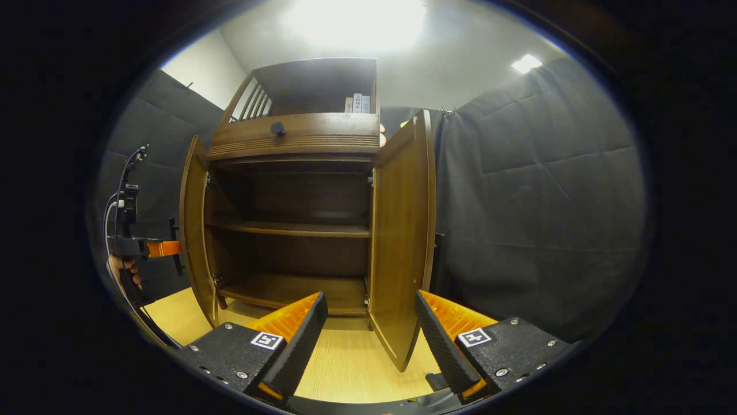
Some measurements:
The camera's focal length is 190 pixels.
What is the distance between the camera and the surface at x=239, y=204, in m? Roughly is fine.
The z-distance from the camera to the surface at x=239, y=204 is 0.58 m.
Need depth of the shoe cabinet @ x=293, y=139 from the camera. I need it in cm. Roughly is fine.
The distance from the camera to the shoe cabinet @ x=293, y=139 is 42 cm.
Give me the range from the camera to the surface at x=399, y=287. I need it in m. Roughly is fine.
From where the picture was taken, the surface at x=399, y=287 is about 0.27 m away.
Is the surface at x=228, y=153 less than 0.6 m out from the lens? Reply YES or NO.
YES.
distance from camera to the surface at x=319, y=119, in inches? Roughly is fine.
The surface at x=319, y=119 sits 18 in from the camera.
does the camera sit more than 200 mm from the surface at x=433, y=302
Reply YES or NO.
NO.
